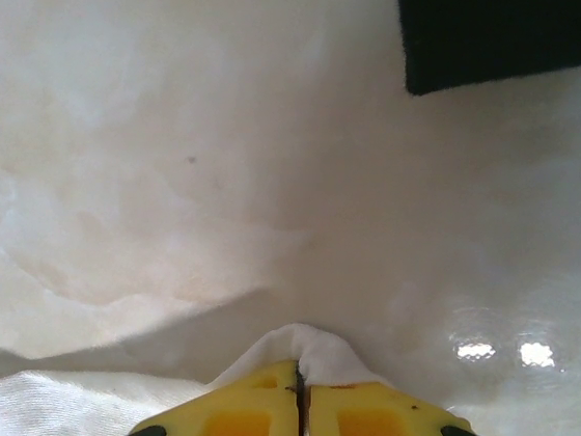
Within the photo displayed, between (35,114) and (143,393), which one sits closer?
(35,114)

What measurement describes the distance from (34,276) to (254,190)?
2.65 inches

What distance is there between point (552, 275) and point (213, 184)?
0.215ft

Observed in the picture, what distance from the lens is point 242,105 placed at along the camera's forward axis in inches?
2.97

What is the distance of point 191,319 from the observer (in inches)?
3.80

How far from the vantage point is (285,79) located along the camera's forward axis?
0.072 metres

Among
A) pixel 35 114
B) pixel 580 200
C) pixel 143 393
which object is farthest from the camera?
pixel 143 393

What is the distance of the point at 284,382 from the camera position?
0.079 m

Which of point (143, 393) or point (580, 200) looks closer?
point (580, 200)

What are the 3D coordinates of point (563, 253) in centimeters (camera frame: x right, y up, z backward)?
(4.8, -0.6, -6.9)

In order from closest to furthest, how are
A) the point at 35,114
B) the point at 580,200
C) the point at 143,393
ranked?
1. the point at 580,200
2. the point at 35,114
3. the point at 143,393

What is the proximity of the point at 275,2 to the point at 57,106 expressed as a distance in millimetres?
51

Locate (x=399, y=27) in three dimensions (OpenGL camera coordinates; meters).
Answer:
(0.017, 0.030, -0.064)

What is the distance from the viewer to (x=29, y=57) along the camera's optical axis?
84 mm

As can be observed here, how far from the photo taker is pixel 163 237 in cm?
9.0

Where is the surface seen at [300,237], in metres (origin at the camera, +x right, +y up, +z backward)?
(0.002, -0.004, -0.082)

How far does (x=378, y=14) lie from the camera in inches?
2.53

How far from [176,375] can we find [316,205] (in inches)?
2.40

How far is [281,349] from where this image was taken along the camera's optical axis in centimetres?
8.8

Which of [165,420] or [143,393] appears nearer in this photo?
[165,420]

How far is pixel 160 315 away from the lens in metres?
0.099

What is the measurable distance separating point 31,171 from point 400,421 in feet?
0.306

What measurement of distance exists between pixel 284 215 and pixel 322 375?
0.107 ft
